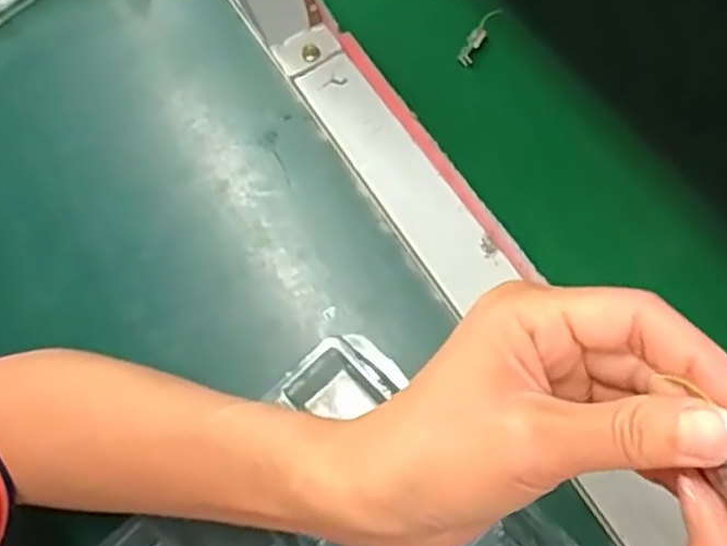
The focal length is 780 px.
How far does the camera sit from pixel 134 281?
463mm

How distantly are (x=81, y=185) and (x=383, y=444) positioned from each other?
34.6 centimetres

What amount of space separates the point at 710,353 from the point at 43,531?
406mm

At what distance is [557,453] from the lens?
0.692ft

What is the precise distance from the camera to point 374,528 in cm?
23.6

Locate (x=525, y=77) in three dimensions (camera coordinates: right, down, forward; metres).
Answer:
(0.108, -0.130, 0.509)

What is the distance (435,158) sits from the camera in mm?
457

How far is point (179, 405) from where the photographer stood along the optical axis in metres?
0.303

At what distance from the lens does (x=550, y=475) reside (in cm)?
21.3

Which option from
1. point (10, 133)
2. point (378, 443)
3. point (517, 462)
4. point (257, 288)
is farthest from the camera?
point (10, 133)

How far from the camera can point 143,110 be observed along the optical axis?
0.525 m

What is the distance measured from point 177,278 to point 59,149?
0.138 meters

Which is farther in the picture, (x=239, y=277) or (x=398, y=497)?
(x=239, y=277)

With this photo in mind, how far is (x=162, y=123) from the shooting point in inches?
20.20

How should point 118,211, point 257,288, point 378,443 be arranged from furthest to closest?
point 118,211 → point 257,288 → point 378,443

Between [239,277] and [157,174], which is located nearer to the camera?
[239,277]

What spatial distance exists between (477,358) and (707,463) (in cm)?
7.0

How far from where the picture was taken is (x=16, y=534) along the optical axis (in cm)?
47.4

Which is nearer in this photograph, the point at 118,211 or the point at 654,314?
the point at 654,314

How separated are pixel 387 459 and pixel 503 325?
0.051 metres

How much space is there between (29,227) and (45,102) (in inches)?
3.89

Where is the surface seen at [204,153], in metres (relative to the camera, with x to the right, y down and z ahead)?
(-0.096, -0.074, 0.494)

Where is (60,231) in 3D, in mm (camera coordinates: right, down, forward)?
(-180, -25, 496)
